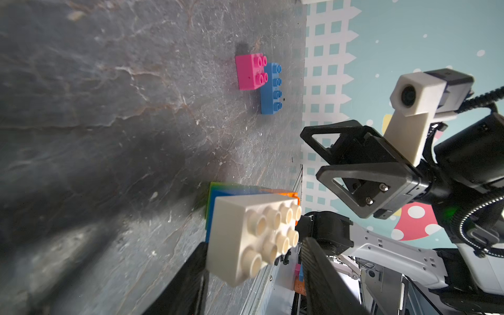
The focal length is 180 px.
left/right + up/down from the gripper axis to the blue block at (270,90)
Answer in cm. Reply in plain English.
To line the gripper up with the blue block at (270,90) in its own frame, it should move 2.2 centimeters to the right and 5.1 centimeters up.
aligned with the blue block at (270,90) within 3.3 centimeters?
no
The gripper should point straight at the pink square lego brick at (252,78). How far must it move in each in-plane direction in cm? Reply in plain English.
Move 0.2 centimeters to the left and 7.0 centimeters up.
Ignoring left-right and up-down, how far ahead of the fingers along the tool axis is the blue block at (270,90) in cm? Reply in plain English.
The blue block at (270,90): 19.2 centimeters.
